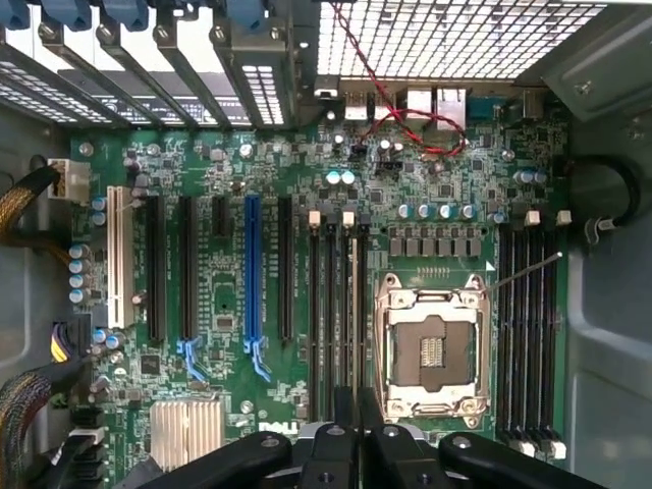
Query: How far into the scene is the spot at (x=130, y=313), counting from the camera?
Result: Along the camera's viewing axis, the spot at (x=130, y=313) is 9.8 in out.
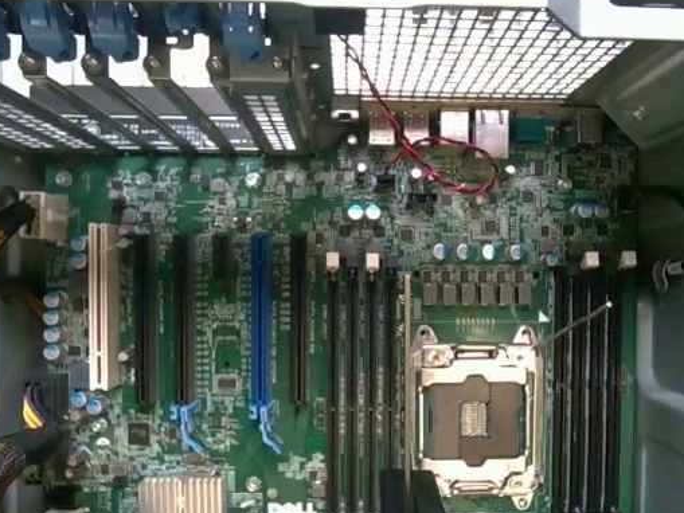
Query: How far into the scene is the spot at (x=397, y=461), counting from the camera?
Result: Along the camera's viewing axis, the spot at (x=397, y=461) is 11.1 in out.
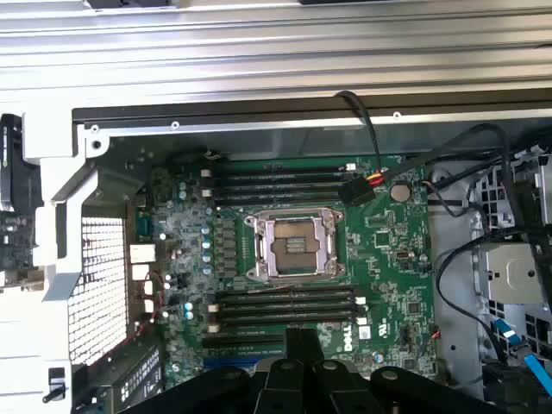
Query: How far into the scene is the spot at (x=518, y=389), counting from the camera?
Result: Along the camera's viewing axis, the spot at (x=518, y=389) is 11.2 in out.
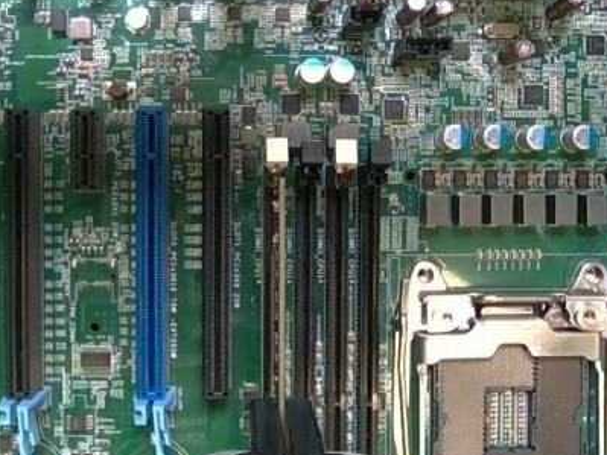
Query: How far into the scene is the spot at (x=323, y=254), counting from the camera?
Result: Along the camera's viewing axis, the spot at (x=323, y=254) is 7.8 in out.
